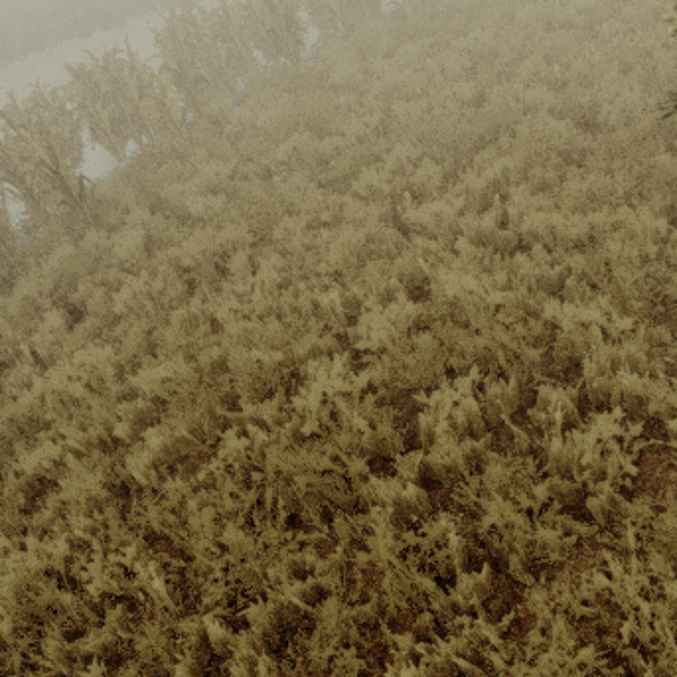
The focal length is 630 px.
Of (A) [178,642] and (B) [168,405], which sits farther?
(B) [168,405]

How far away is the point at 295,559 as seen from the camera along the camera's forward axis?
14.4 ft

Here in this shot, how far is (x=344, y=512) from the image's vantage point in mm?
4812

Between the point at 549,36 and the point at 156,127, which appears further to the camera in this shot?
the point at 156,127

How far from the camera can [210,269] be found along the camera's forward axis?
7521 mm

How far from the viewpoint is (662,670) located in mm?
3401

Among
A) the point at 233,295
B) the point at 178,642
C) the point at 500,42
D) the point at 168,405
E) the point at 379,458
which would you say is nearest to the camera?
the point at 178,642

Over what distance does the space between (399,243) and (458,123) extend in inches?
85.4

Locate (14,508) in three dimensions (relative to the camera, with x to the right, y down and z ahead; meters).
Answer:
(-2.86, 1.45, 5.68)

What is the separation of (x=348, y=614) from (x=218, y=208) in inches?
214

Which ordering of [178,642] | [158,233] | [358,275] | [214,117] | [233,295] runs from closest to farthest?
[178,642], [358,275], [233,295], [158,233], [214,117]

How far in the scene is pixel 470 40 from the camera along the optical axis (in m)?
9.43

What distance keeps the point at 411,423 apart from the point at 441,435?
0.54 meters

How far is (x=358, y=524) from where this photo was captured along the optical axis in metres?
4.64

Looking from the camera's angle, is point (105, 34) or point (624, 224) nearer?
point (624, 224)

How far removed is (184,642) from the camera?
14.5 feet

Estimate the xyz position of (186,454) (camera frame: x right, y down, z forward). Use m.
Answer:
(-1.36, 0.99, 5.72)

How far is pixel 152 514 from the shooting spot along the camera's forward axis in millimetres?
4825

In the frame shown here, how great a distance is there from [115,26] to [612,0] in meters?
24.5

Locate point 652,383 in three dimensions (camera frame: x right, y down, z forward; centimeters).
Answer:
(200, 25, 426)

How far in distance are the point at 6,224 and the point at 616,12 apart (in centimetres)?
1026

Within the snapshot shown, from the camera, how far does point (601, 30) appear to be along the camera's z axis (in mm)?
8598

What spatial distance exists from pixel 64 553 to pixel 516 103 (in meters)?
6.97
